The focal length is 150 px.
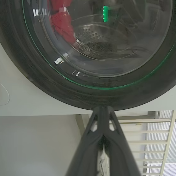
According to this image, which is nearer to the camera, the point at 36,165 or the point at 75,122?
the point at 36,165

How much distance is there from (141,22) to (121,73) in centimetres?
14.1

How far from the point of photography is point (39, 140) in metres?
0.992

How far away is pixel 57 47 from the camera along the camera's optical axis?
0.428 metres

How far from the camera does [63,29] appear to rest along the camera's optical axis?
0.422m

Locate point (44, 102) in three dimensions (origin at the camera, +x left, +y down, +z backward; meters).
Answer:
(0.131, 0.045, -0.486)

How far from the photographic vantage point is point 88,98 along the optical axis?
44.2cm

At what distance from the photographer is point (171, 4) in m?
0.307

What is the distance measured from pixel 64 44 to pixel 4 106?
0.282 meters

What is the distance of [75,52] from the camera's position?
0.453m

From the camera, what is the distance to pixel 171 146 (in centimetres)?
180.2

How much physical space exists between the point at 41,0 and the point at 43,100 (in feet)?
0.864

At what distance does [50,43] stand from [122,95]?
0.780 ft

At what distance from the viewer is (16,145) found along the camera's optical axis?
780 millimetres

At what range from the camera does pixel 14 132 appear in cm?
76.5

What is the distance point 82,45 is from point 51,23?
0.100m

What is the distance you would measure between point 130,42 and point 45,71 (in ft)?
0.789

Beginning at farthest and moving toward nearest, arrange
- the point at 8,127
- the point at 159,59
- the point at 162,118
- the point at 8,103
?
the point at 162,118 > the point at 8,127 > the point at 8,103 > the point at 159,59

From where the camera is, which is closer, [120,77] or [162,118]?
[120,77]

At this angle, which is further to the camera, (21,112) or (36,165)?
(36,165)

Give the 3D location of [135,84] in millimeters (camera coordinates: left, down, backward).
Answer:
(-131, -10, -414)

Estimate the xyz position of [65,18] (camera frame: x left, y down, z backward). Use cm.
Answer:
(5.7, -18.1, -41.4)

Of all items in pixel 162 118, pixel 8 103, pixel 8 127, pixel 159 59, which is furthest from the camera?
pixel 162 118
